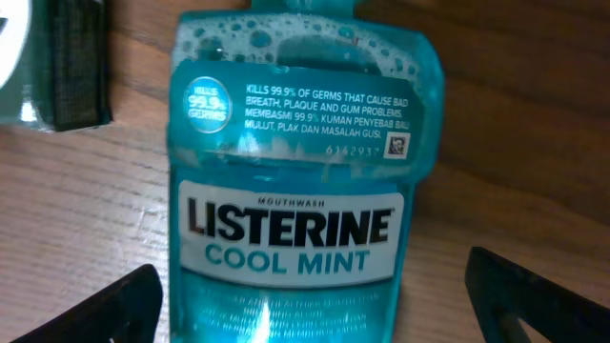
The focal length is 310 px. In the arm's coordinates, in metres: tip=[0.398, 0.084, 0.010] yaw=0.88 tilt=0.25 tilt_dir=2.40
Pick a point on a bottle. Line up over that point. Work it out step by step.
Bottle: at (308, 86)
Going straight down, the gripper lands at: (301, 283)
Error right in the picture ≈ 0.000 m
Error up in the picture ≈ 0.057 m
Picture right, in the arm's axes = (cos(yaw), sin(yaw)) = (cos(0.88), sin(0.88)) = (0.637, 0.771)
Picture up, in the arm's axes = (-sin(yaw), cos(yaw)) = (-0.771, 0.637)
Move = error right × picture right + error up × picture up = 0.000 × (0.637, 0.771) + 0.057 × (-0.771, 0.637) = (-0.044, 0.036) m
Goal = tip + move = (0.398, 0.084) + (-0.044, 0.036) = (0.354, 0.120) m
Distance to move = √((-0.044)² + 0.036²) = 0.057 m
Lined up before the move (within 0.02 m)? 0.057 ≥ 0.02, so no
